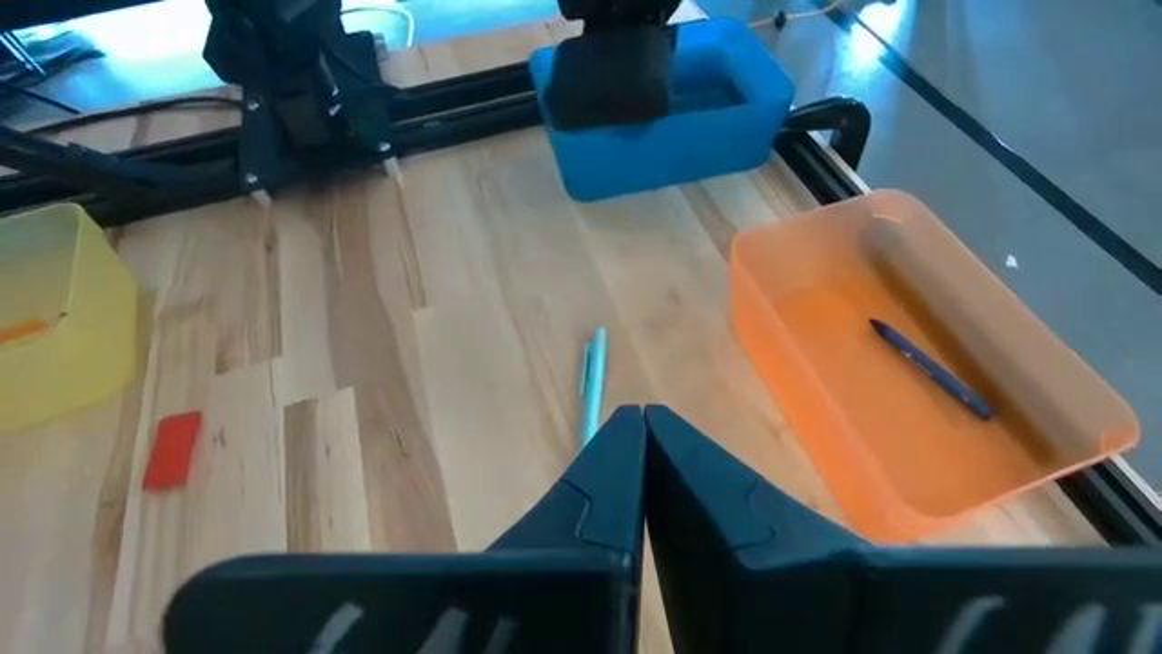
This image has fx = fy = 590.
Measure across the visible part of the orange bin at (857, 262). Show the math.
True size ≈ 19.2 cm
Edge pixels: (832, 205), (1008, 496)
Apparent size = √((1008 − 832)² + (496 − 205)²) = 340 px
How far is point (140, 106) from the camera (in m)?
0.57
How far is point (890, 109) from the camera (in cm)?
195.8
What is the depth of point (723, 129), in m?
0.45
